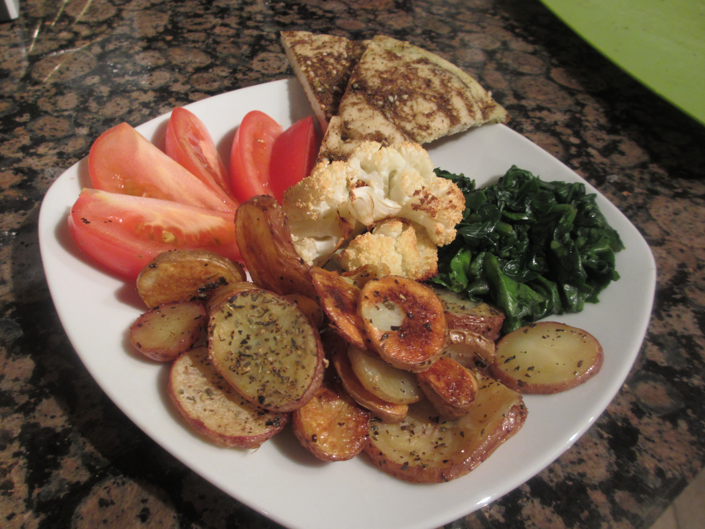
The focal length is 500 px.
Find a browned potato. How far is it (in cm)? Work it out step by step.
Position in the image: (446, 438)
Endpoints: (373, 462), (525, 408)
Span in pixels = √((525 - 373)² + (462 - 408)²) = 161 px
Real span ≈ 5.1 cm
Distance from the camera = focal length · real span / span in pixels = 500 · 5.1 / 161 = 15.8 cm
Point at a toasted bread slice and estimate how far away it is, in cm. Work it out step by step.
Position in the image: (412, 96)
Endpoints: (345, 90), (505, 110)
Span in pixels = √((505 - 345)² + (110 - 90)²) = 161 px
Real span ≈ 8.5 cm
Distance from the camera = focal length · real span / span in pixels = 500 · 8.5 / 161 = 26.4 cm
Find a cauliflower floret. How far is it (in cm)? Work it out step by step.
Position in the image: (371, 198)
Endpoints: (286, 214), (454, 184)
Span in pixels = √((454 - 286)² + (214 - 184)²) = 171 px
Real span ≈ 6.9 cm
Distance from the camera = focal length · real span / span in pixels = 500 · 6.9 / 171 = 20.2 cm
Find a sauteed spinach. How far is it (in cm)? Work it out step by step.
Position in the image: (529, 248)
Endpoints: (441, 248), (614, 257)
Span in pixels = √((614 - 441)² + (257 - 248)²) = 173 px
Real span ≈ 7.8 cm
Distance from the camera = focal length · real span / span in pixels = 500 · 7.8 / 173 = 22.5 cm
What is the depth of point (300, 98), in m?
0.28
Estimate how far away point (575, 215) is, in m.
0.23
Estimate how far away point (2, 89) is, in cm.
30.1
